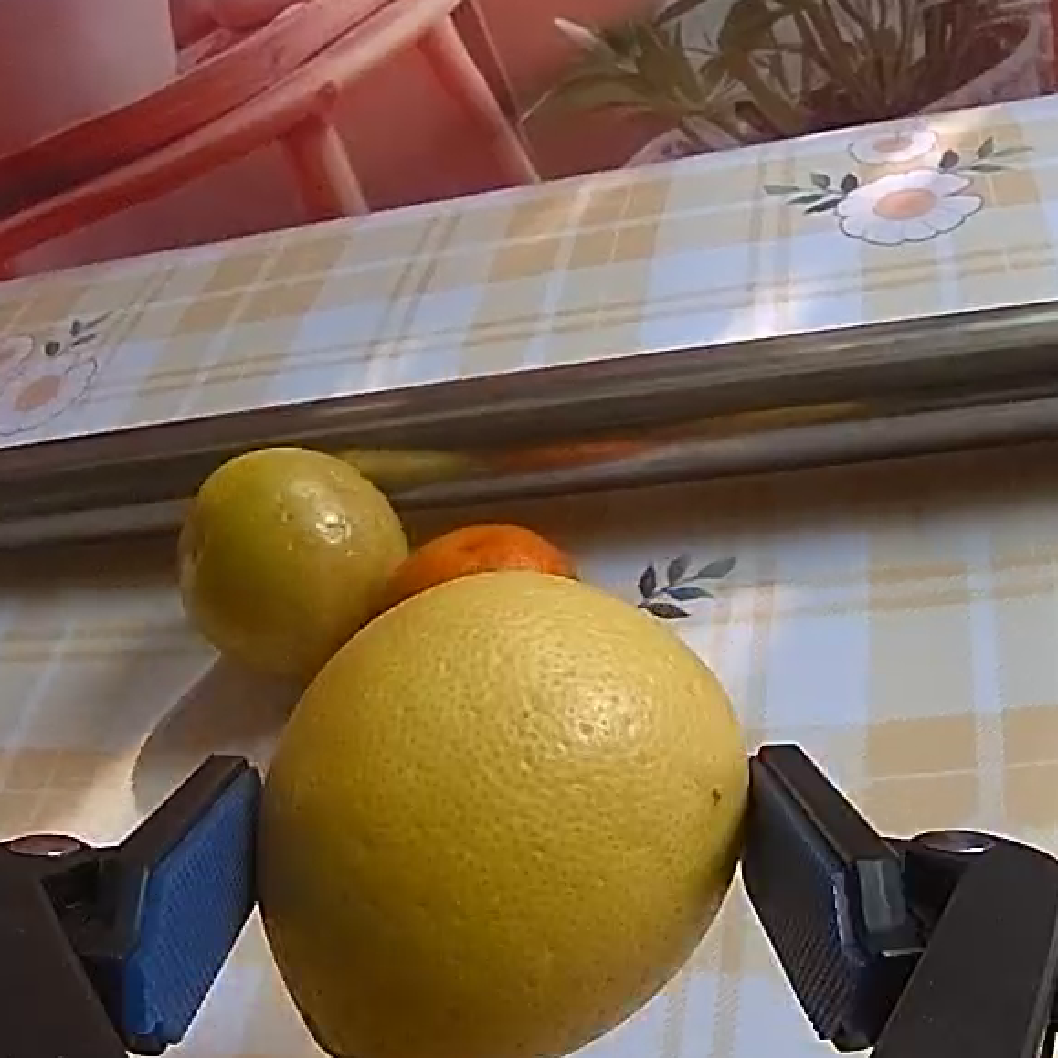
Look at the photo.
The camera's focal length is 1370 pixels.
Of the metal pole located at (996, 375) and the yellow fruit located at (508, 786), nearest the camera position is the yellow fruit.
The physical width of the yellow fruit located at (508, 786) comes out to 4.7 centimetres.
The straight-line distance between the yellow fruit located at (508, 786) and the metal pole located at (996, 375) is 17.3 centimetres.
